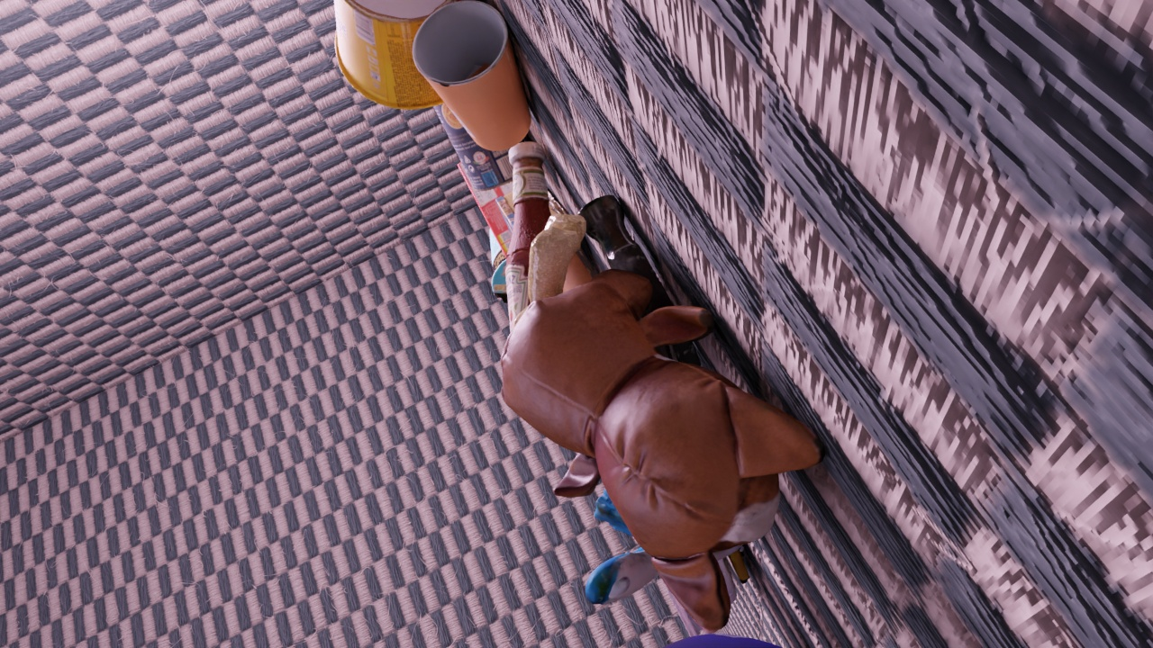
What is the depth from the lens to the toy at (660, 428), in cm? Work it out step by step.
Edge pixels: (529, 309), (768, 529)
Actual size parallel to the image plane ≈ 18.2 cm
Apparent size = √((768 − 529)² + (529 − 309)²) = 325 px
Focal length ≈ 830 px
Depth = focal length × actual size / apparent size = 830 × 18.2 / 325 = 46.5 cm
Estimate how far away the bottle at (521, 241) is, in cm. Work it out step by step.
Edge pixels: (520, 142), (514, 323)
Actual size parallel to the image plane ≈ 17.0 cm
Apparent size = √((520 − 514)² + (323 − 142)²) = 181 px
Depth = focal length × actual size / apparent size = 830 × 17.0 / 181 = 78.0 cm
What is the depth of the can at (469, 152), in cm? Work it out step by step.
Edge pixels: (442, 106), (482, 190)
Actual size parallel to the image plane ≈ 9.8 cm
Apparent size = √((482 − 442)² + (190 − 106)²) = 93 px
Depth = focal length × actual size / apparent size = 830 × 9.8 / 93 = 87.5 cm
